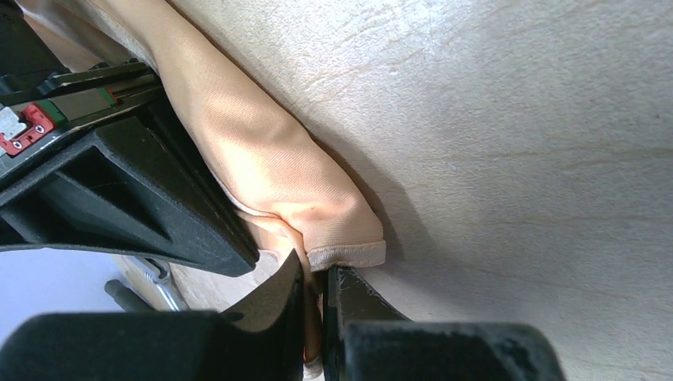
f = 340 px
Q: Tell me how far it is between the napkin at <271, 167> and point <639, 18>.
A: about 0.106 m
Q: For this image, determine the depth of point <263, 366>.
A: about 0.051 m
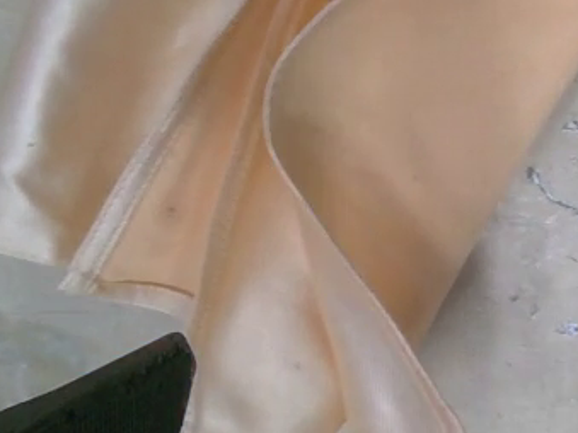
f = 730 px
Q: Tell me how far it is between point <19, 145> and point <522, 72>.
A: about 0.169 m
Q: For this image, determine the depth of point <353, 130>.
A: about 0.218 m
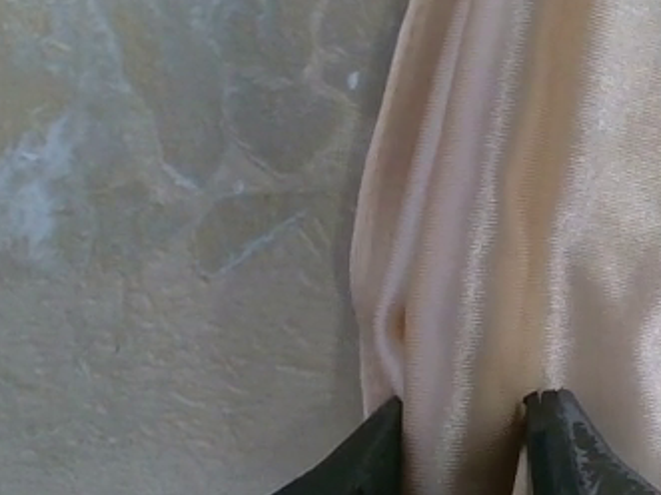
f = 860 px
Q: Tell me how far it is between point <384, 134> and point <348, 248>.
A: about 0.020 m
Q: For this image, determine the depth of point <384, 134>.
A: about 0.147 m
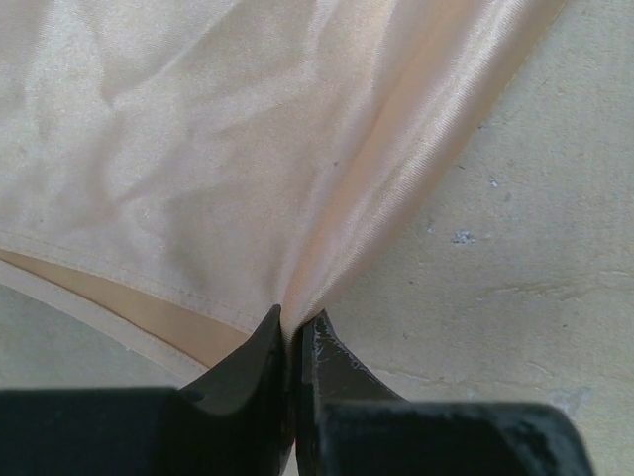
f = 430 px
Q: Tell me how far it is between point <13, 171> and the napkin at <194, 149>.
A: about 0.064 m
Q: For this image, determine the depth of point <316, 30>.
A: about 0.143 m
